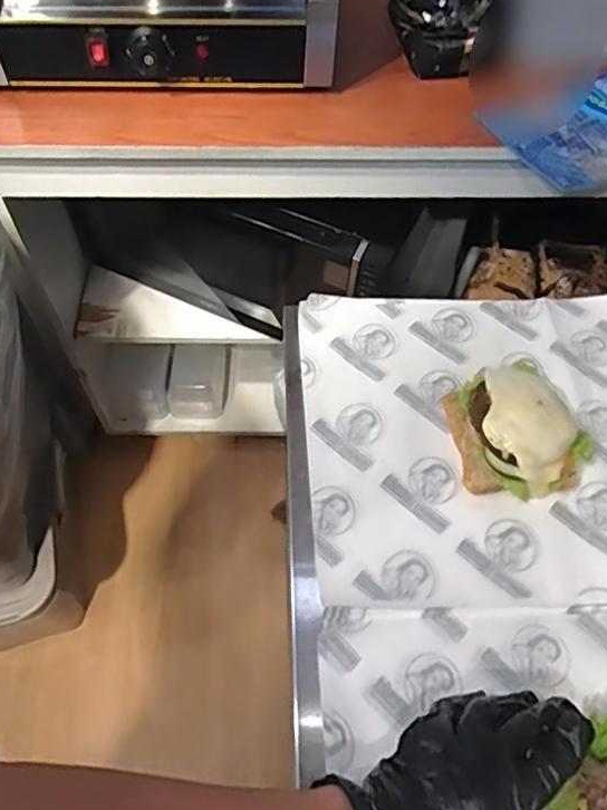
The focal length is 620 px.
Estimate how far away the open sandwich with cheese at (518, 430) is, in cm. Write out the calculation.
Opposite edges: (501, 365), (538, 498)
True size ≈ 12.5 cm
Apparent size = sqrt((538 - 501)^2 + (498 - 365)^2) = 138 px
Depth = focal length * true size / apparent size = 620 * 12.5 / 138 = 56.2 cm
